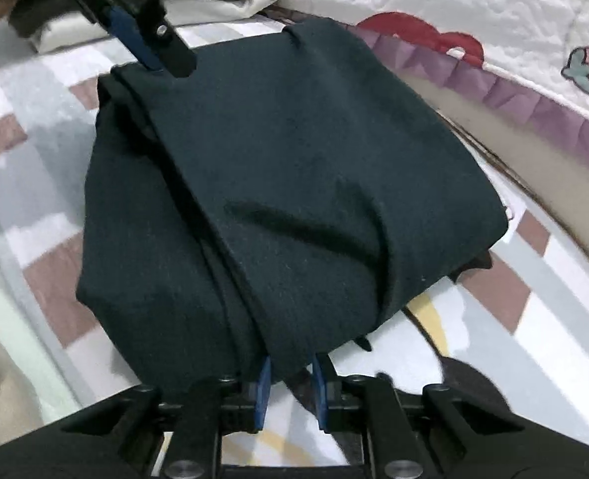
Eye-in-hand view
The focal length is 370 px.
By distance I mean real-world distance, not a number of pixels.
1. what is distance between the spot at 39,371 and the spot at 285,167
That's roughly 0.171 m.
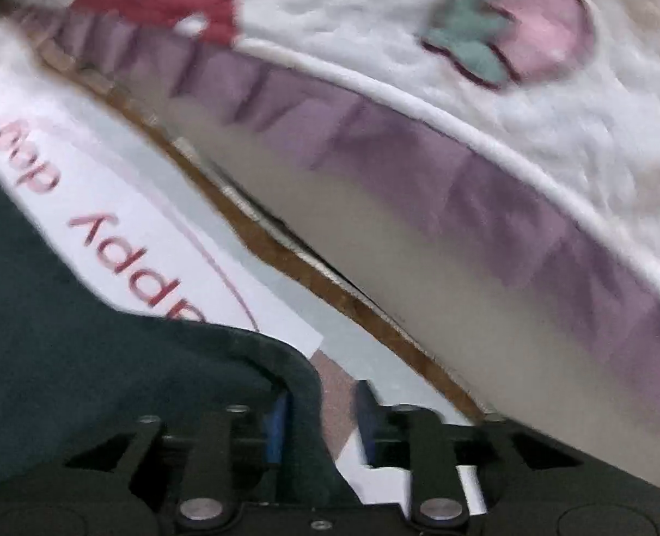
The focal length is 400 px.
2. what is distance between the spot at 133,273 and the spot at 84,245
That's roughly 0.034 m.
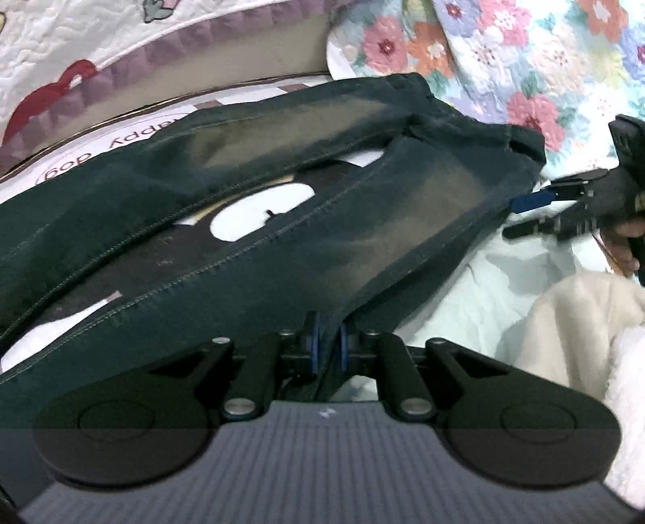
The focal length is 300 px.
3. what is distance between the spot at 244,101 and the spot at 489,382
That's roughly 0.483 m.
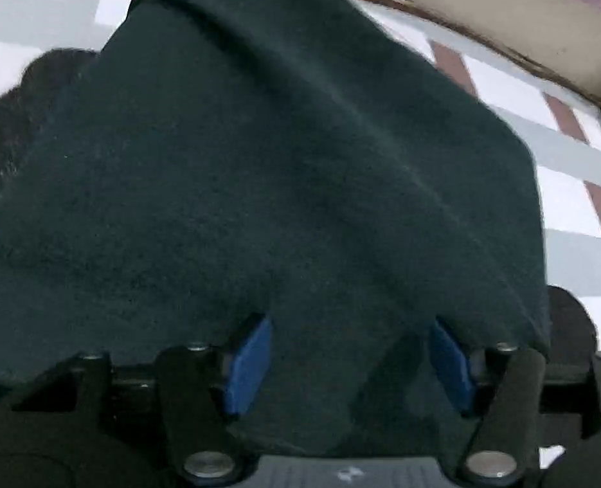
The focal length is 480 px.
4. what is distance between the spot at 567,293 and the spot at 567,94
That's roughly 0.329 m.
